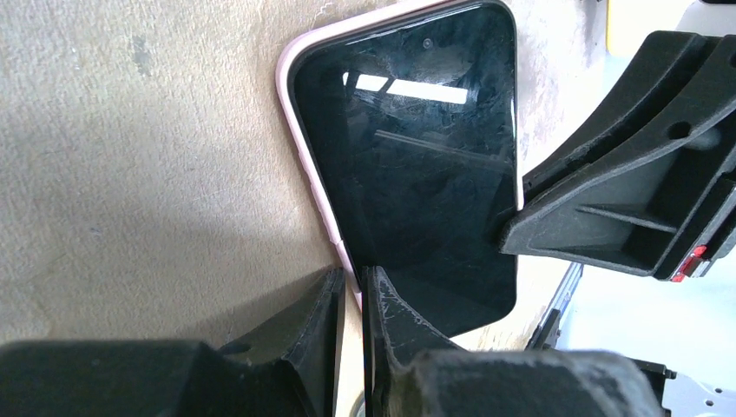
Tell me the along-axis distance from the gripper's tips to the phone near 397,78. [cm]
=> 3.2cm
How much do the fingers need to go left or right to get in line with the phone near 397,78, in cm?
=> right: 1.5cm
